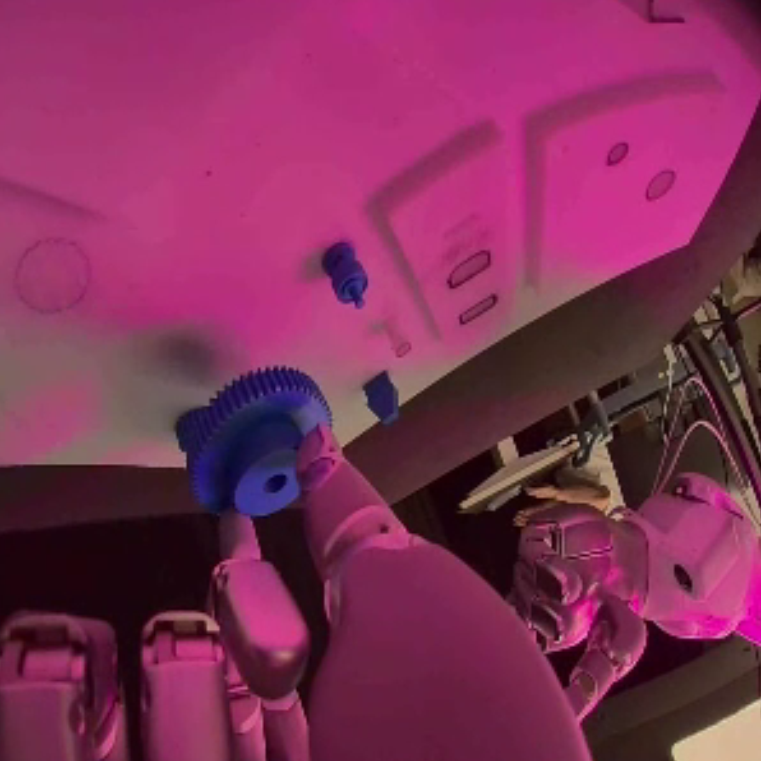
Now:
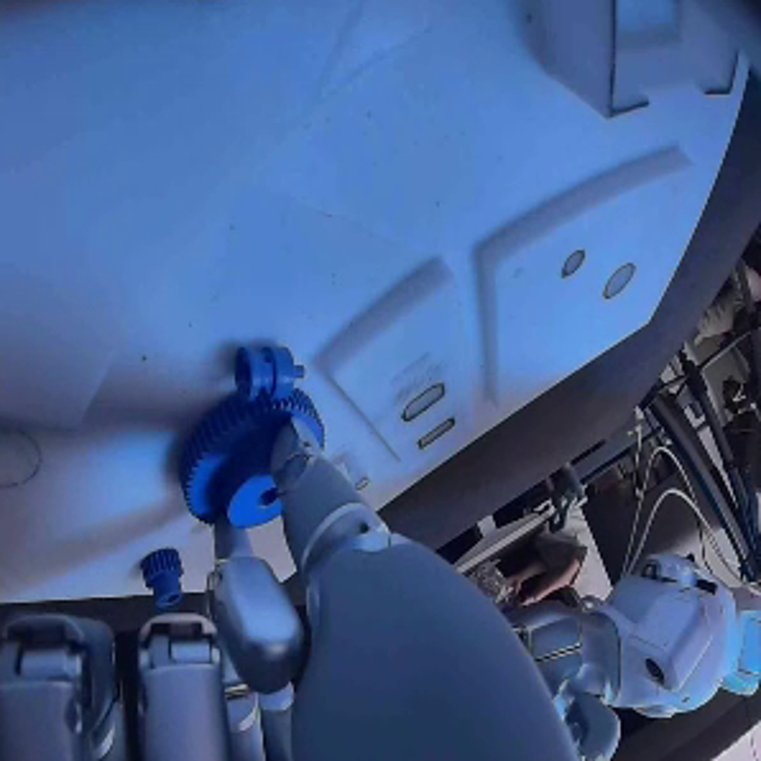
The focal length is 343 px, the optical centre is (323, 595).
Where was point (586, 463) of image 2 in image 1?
[614, 398]
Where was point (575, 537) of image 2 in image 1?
[598, 476]
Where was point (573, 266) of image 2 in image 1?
[617, 157]
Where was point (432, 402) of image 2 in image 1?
[478, 271]
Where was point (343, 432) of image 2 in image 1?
[389, 291]
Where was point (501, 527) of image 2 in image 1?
[524, 456]
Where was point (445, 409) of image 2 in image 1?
[489, 282]
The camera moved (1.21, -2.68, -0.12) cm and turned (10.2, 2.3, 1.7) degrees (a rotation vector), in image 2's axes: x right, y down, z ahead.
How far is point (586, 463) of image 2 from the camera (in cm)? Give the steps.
Same point in image 1: (614, 398)
Lens distortion: too large to triangulate
Depth: about 98.9 cm
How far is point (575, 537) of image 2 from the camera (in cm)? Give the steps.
Same point in image 1: (598, 476)
Lens distortion: too large to triangulate
Depth: about 132.4 cm
